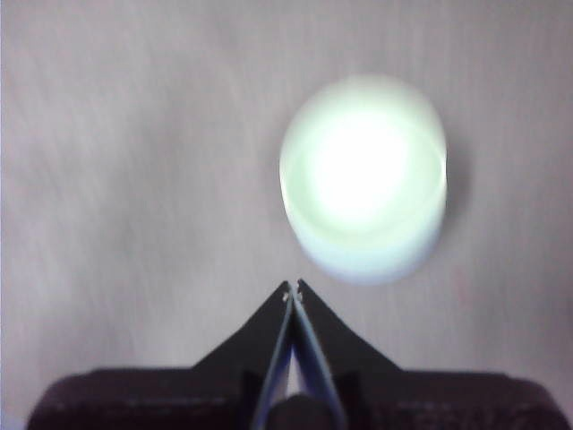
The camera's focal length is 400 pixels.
### Now find how far the spot at pixel (97,310) is from the spot at pixel (152,69). Use meters.
approximately 0.334m

### Estimate the distance that separates the spot at pixel (111,164) and the spot at pixel (541,353). Use meters.
approximately 0.496m

### Any idea how far the spot at pixel (223,202) is from the spot at pixel (172,254) in meters?
approximately 0.079m

### Which is nearer to us in this shot, the spot at pixel (55,179) or the spot at pixel (172,254)?
the spot at pixel (172,254)

### how much deeper in the frame is the spot at pixel (223,202) than the spot at pixel (541,353)
Use meters.
approximately 0.120m

### Give the depth of the spot at pixel (97,310) relative to the camera. Use meters.
approximately 0.421m

